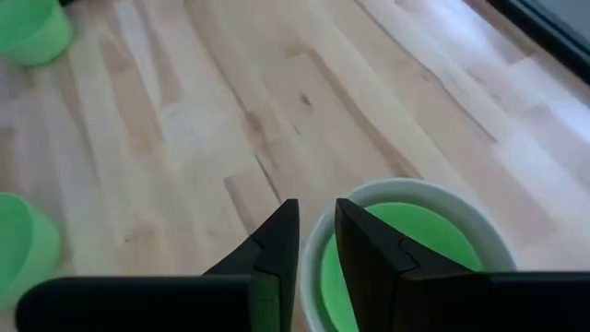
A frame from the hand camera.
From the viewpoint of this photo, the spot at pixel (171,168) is 34.7 cm away.
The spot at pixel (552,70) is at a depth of 34.1 cm.
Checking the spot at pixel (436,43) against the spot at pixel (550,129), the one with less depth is the spot at pixel (550,129).
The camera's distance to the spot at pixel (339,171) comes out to 32.3 cm.
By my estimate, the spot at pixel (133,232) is 32.2 cm from the camera.
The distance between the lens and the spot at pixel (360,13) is 40.7 cm.
